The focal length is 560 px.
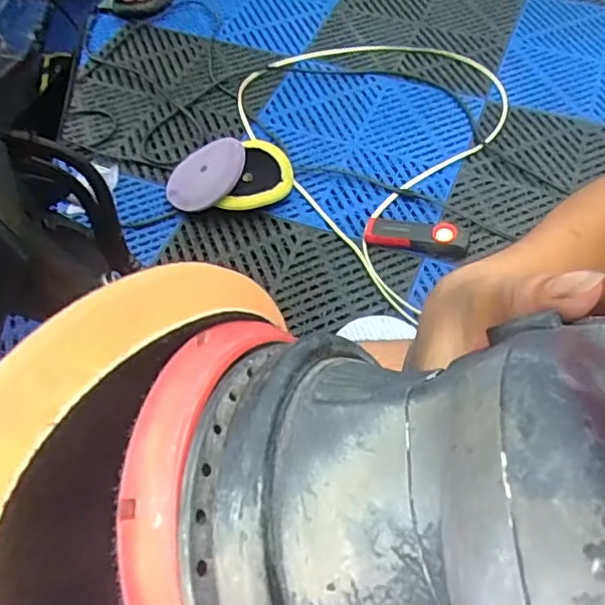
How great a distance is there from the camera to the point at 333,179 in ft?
3.234

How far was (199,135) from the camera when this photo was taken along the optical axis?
3.555 feet

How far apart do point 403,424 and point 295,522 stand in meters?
0.032

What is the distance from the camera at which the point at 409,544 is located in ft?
0.403

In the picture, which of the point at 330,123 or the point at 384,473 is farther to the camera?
the point at 330,123

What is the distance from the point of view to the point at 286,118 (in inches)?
42.57

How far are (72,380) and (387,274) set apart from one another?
0.743 meters

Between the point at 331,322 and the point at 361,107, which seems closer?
the point at 331,322

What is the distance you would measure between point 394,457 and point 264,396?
0.035 metres

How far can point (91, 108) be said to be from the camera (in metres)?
1.146

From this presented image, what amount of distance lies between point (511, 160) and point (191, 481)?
947 mm

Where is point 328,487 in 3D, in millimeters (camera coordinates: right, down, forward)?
(7, 42, 131)

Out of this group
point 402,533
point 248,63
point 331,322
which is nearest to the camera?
point 402,533

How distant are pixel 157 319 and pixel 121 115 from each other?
41.92 inches

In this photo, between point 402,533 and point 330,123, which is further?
point 330,123

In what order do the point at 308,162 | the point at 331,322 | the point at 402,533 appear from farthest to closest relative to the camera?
the point at 308,162 → the point at 331,322 → the point at 402,533

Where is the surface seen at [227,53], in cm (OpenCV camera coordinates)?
(-14.2, -50.8, 118.3)

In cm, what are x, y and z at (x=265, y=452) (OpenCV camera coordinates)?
(-0.7, 3.4, 13.3)

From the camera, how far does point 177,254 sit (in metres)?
0.971

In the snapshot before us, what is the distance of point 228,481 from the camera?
13.1 cm

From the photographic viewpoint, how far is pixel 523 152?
958 millimetres

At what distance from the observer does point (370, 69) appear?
112.5cm

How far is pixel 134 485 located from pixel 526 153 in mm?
977
